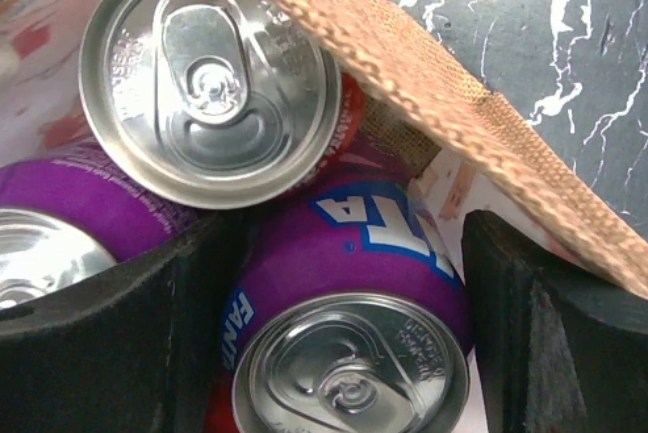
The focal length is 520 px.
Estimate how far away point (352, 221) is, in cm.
12.3
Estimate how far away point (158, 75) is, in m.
0.105
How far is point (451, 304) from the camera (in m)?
0.117
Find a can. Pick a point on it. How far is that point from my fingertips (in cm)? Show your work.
Where the fingertips would meet: pixel (353, 220), depth ≈ 14.9 cm
Can: pixel (210, 96), depth ≈ 10.7 cm
Ahead = object depth - fingertip depth = 10.7 - 14.9 = -4.2 cm
Right of the fingertips ≈ -2.7 cm
Down from the fingertips ≈ -3.0 cm
Total distance = √(ahead² + right² + down²) = √((-4.2)² + (-2.7)² + (-3.0)²) = 5.8 cm
